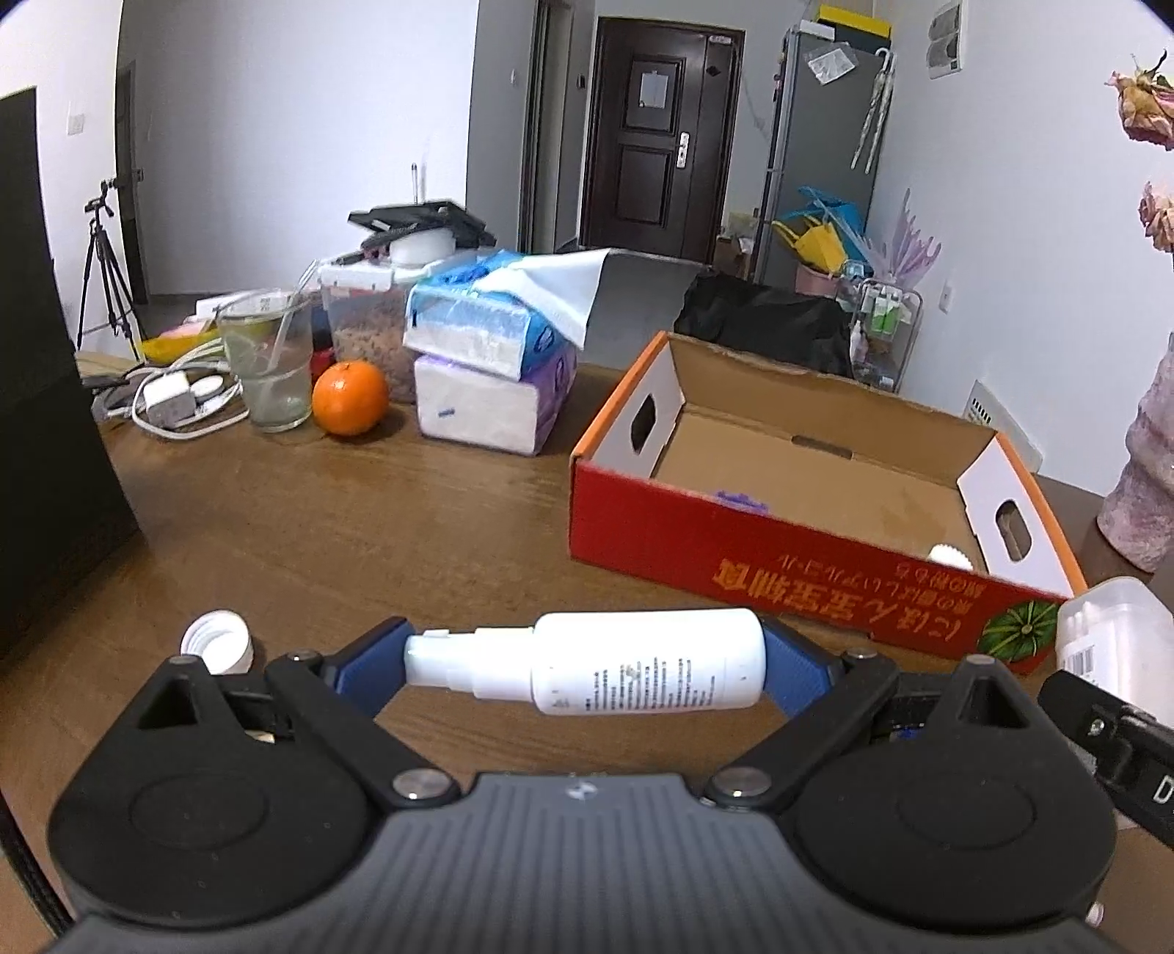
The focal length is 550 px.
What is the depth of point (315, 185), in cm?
235.1
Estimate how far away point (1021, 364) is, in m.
0.99
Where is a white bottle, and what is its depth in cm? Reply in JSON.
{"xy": [624, 671], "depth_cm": 12.6}
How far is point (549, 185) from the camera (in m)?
3.47
